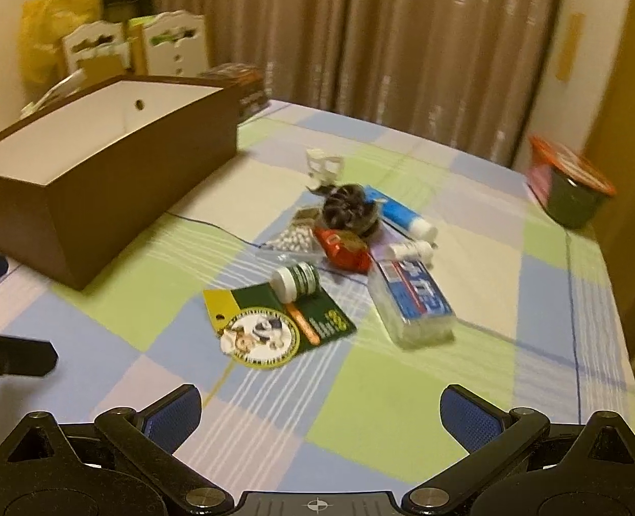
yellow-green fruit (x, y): no yellow-green fruit in this image
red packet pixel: (342, 248)
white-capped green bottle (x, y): (296, 283)
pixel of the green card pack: (276, 323)
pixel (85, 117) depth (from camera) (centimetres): 51
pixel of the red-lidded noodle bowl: (568, 188)
